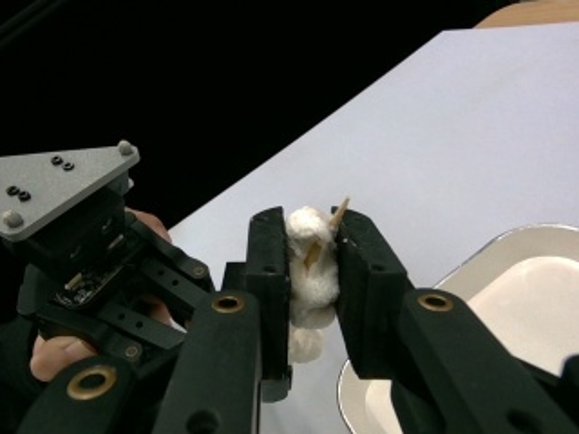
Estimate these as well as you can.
Input: How far off is point (563,198) from whoever took this picture (cm)? Format: JSON
Output: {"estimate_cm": 24.5}
Input: distance from camera to point (447,212) (cm)? Format: JSON
Output: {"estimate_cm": 28.5}
Input: Depth to point (330,129), please. In cm, please. Format: JSON
Output: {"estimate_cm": 49.8}
Input: Using depth, how far is point (366,409) from point (433,207) (cm)? Format: JSON
Output: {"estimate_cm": 15.6}
Input: At what distance from the camera does point (127,346) appear (cm)? Format: JSON
Output: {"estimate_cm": 16.6}
Input: Is point (431,149) nearer than 70cm to the camera or not? Format: JSON
Output: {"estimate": true}
